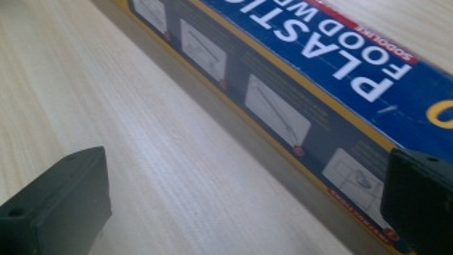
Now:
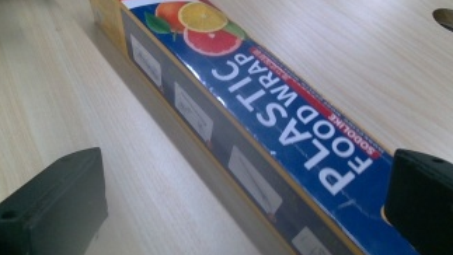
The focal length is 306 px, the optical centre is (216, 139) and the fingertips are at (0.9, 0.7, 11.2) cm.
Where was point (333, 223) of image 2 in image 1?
[372, 130]
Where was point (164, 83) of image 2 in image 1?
[169, 28]
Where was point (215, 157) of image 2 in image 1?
[230, 98]
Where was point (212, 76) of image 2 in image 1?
[221, 0]
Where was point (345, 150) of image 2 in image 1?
[378, 58]
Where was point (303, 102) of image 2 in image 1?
[325, 17]
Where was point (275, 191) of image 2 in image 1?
[301, 114]
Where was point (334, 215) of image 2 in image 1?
[373, 122]
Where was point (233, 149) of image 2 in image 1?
[249, 79]
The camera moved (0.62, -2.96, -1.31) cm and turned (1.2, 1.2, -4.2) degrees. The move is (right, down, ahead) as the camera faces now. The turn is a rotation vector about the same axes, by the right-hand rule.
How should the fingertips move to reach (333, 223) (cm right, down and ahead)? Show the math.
In image 1: (372, 130)
Lens distortion: small
Corrected for the turn = (372, 130) rotated by (-1.2, -1.2, 4.2) degrees = (364, 148)
Shift in y = 148 − 223 = -75 px
Pixels from centre = 148 − 139 = 9 px
Depth = (focal length × move down − pixels from centre × move ahead) ÷ shift = (306 × (-2.96) − 9 × (-1.31)) ÷ (-75) = (-905.76 − (-11.79)) ÷ (-75) = -893.97 ÷ (-75) = 11.9 cm
Right of the camera = (x − centre x) × depth ÷ focal length = (333 − 216) × 11.9 ÷ 306 = 4.5 cm
Down from the camera = (y − centre y) × depth ÷ focal length = (223 − 139) × 11.9 ÷ 306 = 3.3 cm
Offset = (right, down, depth) − fingertips = (4.5, 3.3, 11.9) − (0.9, 0.7, 11.2) = (3.6, 2.6, 0.7) cm
Would closing now pinch that exact spot? no
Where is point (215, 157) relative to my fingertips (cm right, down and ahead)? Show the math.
In image 1: (230, 98)
Lens distortion: small
Corrected for the turn = (230, 98) rotated by (-1.2, -1.2, 4.2) degrees = (226, 105)
Shift in y = 105 − 157 = -52 px
Pixels from centre = 105 − 139 = -34 px
Depth = (focal length × move down − pixels from centre × move ahead) ÷ shift = (306 × (-2.96) − (-34) × (-1.31)) ÷ (-52) = (-905.76 − 44.54) ÷ (-52) = -950.3 ÷ (-52) = 18.3 cm
Right of the camera = (x − centre x) × depth ÷ focal length = (215 − 216) × 18.3 ÷ 306 = -0.1 cm
Down from the camera = (y − centre y) × depth ÷ focal length = (157 − 139) × 18.3 ÷ 306 = 1.1 cm
Offset = (right, down, depth) − fingertips = (-0.1, 1.1, 18.3) − (0.9, 0.7, 11.2) = (-1.0, 0.4, 7.1) cm
Would closing now pinch that exact spot? no
